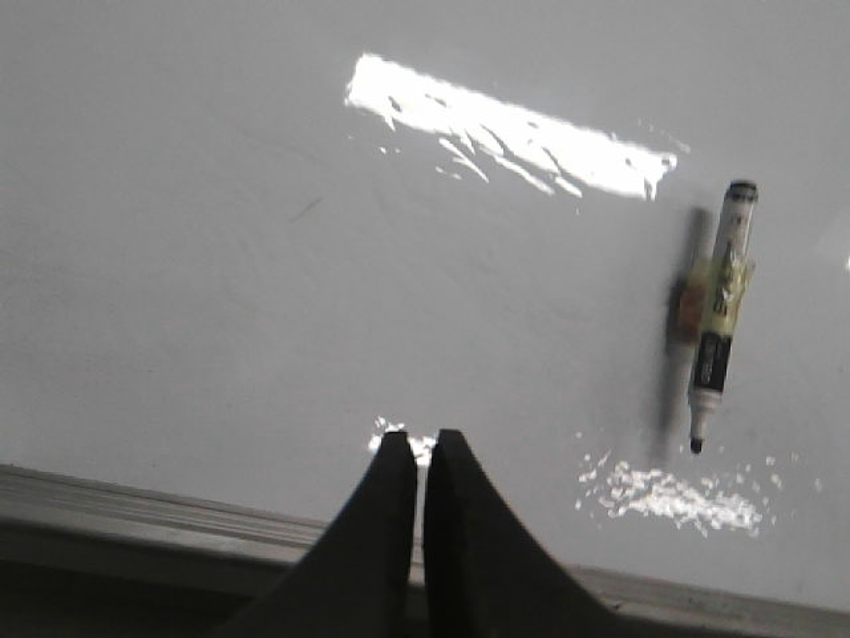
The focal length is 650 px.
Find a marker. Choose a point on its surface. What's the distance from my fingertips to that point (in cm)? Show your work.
Where the fingertips would meet: at (423, 478), depth ≈ 11.6 cm
Marker: at (731, 266), depth ≈ 30.4 cm
Ahead = object depth - fingertip depth = 30.4 - 11.6 = 18.8 cm
Right of the fingertips ≈ 14.1 cm
Down from the fingertips ≈ -4.5 cm
Distance = sqrt(ahead^2 + right^2 + down^2) = sqrt(18.8^2 + 14.1^2 + (-4.5)^2) = 23.9 cm
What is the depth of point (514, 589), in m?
0.069
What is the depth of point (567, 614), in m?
0.065
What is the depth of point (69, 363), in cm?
23.9
